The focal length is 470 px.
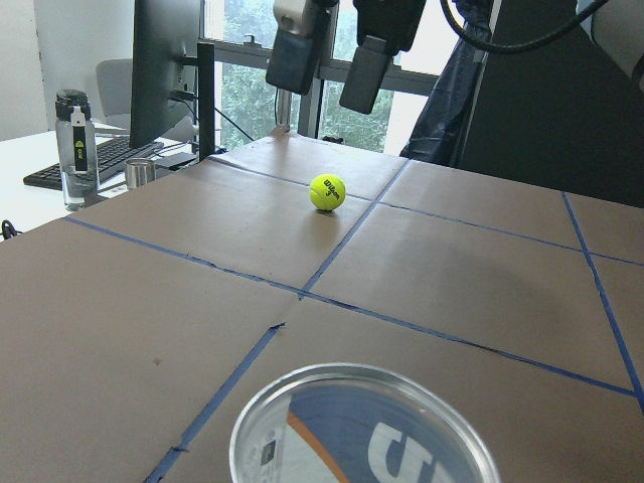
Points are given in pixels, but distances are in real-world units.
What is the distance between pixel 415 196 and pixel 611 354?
1.747ft

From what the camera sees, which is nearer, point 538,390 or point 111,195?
point 538,390

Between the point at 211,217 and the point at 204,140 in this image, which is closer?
the point at 211,217

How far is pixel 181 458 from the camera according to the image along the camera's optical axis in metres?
0.365

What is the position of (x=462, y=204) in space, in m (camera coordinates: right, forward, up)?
(0.302, 1.012, 0.085)

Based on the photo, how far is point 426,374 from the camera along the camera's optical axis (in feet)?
1.612

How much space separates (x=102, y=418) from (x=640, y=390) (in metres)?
0.549

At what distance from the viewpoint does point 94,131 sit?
902mm

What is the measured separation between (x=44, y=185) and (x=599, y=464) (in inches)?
43.18

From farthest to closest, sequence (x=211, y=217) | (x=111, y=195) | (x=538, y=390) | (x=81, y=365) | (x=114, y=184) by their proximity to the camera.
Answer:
(x=114, y=184) → (x=111, y=195) → (x=211, y=217) → (x=538, y=390) → (x=81, y=365)

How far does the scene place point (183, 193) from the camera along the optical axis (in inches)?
33.87

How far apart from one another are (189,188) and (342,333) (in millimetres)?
494

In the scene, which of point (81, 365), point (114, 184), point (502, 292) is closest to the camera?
point (81, 365)

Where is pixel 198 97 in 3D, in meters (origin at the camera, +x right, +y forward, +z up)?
(-0.290, 1.098, 0.345)

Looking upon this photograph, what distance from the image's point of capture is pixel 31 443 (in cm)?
35.9

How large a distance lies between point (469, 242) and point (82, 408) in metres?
0.647

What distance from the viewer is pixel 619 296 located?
710 mm

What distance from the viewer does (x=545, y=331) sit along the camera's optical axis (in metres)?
0.597

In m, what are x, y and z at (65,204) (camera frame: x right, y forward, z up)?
(-0.509, 0.928, 0.078)

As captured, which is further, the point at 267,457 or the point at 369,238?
the point at 369,238

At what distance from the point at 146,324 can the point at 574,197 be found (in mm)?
1073

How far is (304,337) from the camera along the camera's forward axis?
1.716 feet

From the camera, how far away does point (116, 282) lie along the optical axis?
575mm
